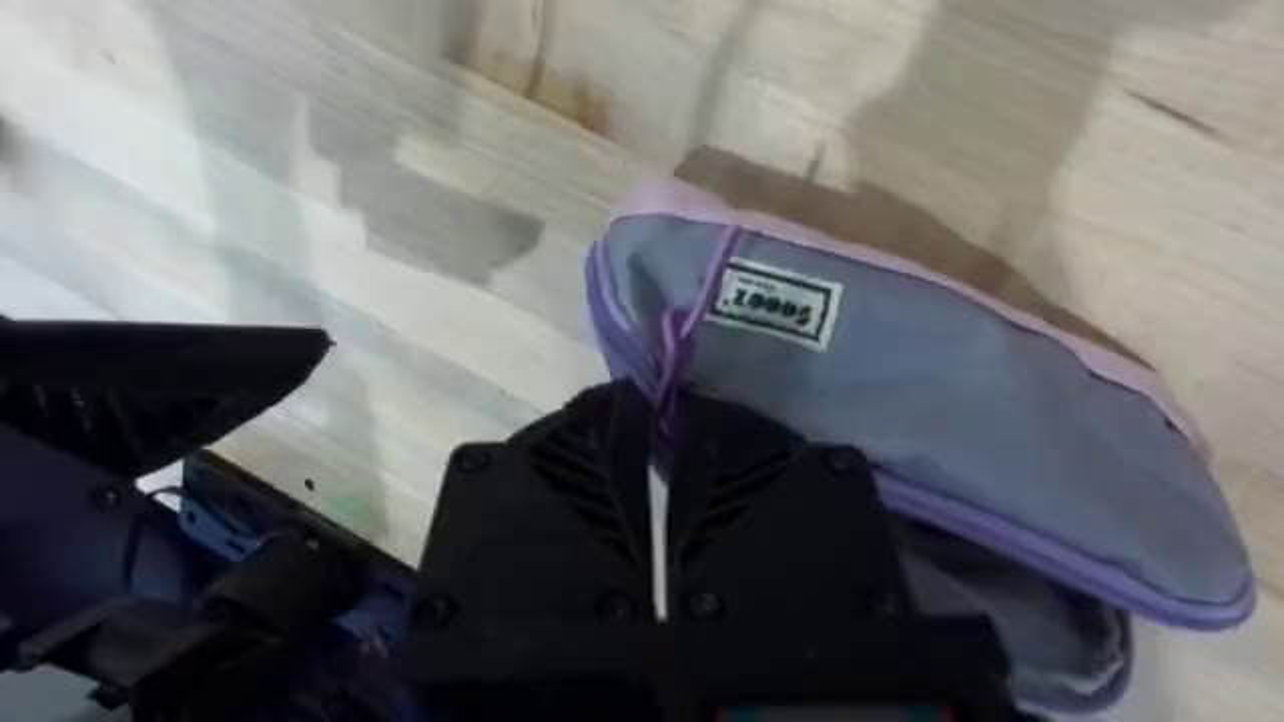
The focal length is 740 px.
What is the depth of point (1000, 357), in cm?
21.6
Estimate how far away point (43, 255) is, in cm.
43.5
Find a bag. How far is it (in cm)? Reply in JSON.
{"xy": [943, 402], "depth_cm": 21.3}
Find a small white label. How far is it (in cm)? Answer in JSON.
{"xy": [775, 307], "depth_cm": 21.6}
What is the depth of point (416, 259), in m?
0.35
